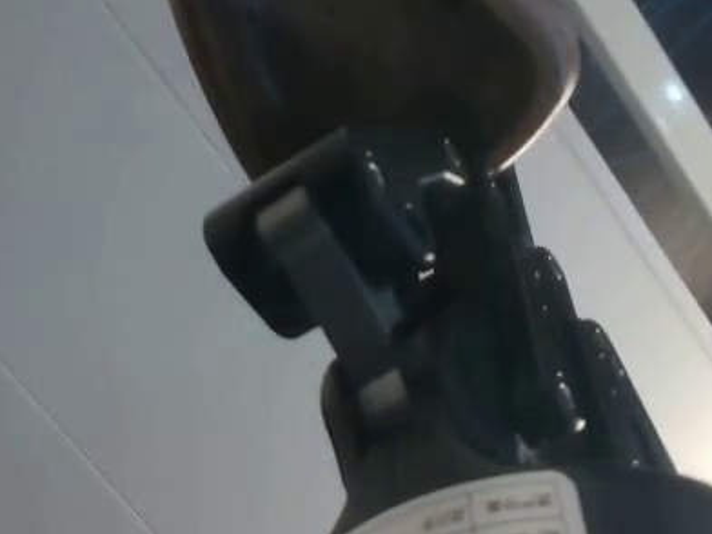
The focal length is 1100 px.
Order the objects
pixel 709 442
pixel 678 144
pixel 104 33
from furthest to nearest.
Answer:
pixel 678 144 > pixel 709 442 > pixel 104 33

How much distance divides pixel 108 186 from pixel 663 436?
34.18 inches

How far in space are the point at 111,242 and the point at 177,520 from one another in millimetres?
412

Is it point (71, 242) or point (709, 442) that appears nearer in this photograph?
point (71, 242)

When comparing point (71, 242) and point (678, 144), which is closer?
point (71, 242)

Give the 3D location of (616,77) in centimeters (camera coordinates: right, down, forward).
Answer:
(43.5, -31.7, 189.4)

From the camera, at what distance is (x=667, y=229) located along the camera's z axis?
201.4cm

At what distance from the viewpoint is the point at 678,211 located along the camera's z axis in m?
2.011

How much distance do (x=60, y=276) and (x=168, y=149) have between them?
0.220 meters

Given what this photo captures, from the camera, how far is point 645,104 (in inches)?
74.54

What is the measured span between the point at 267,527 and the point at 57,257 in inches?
19.20

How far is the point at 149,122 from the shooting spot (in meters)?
1.383

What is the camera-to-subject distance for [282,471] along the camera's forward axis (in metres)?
1.543

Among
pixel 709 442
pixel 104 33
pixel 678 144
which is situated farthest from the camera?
pixel 678 144

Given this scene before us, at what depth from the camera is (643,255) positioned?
154.4cm

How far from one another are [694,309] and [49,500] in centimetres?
93.6

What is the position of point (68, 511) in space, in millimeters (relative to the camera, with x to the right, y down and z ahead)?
(-399, 339, 1510)

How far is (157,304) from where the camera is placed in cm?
145.1

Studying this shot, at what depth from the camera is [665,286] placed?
1.561 meters

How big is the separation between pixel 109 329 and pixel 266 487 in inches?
12.51

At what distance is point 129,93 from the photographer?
1.369m

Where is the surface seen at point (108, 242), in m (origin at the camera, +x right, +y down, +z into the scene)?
(-0.321, -0.032, 1.420)
